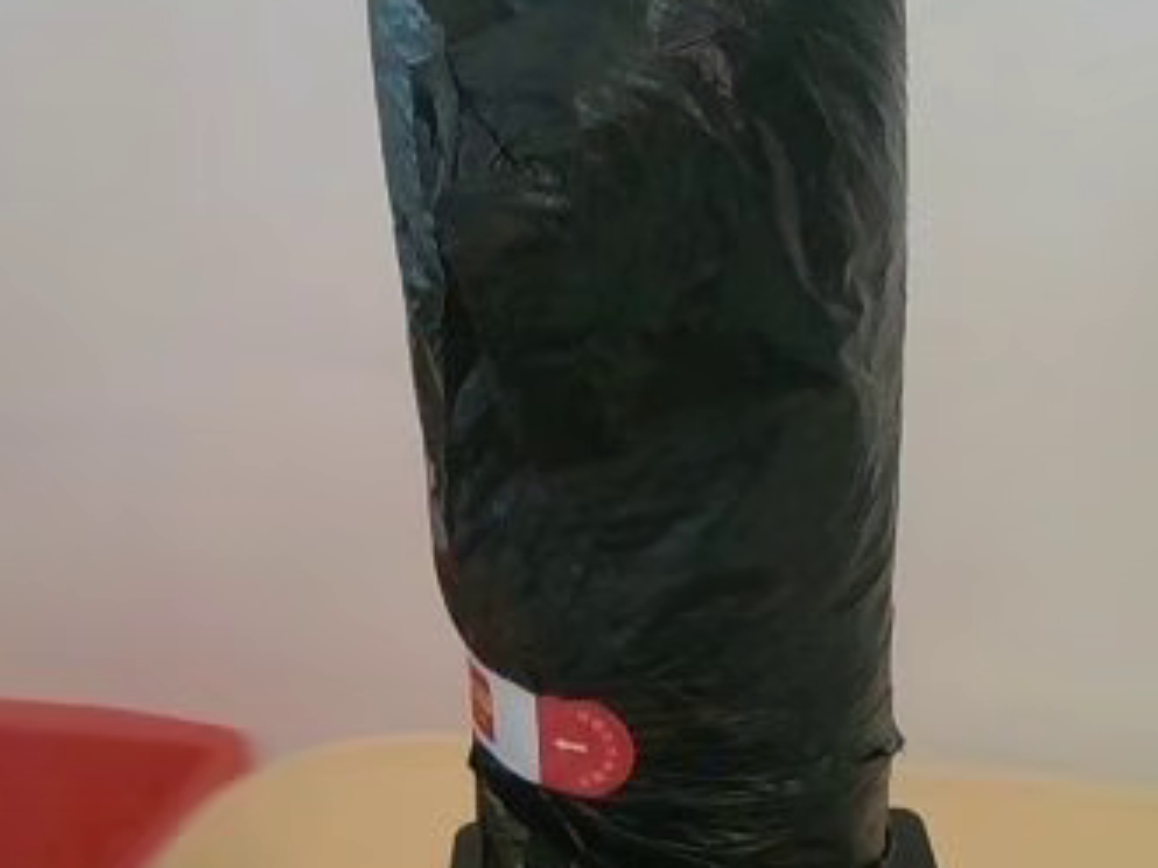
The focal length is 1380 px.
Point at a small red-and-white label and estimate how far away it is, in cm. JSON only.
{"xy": [568, 747], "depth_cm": 13.4}
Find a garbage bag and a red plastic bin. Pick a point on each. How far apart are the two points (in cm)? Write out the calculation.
Garbage bag: at (638, 103), depth ~ 10.2 cm
Red plastic bin: at (33, 803), depth ~ 41.1 cm
Gap in the image plane ~ 21.0 cm
Depth gap = 41.1 - 10.2 = 30.9 cm
Straight-line distance = sqrt(gap in the image plane**2 + depth gap**2) = sqrt(21.0**2 + 30.9**2) = 37.4 cm
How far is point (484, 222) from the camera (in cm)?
10.9
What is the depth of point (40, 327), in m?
0.456
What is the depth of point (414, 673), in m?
0.475
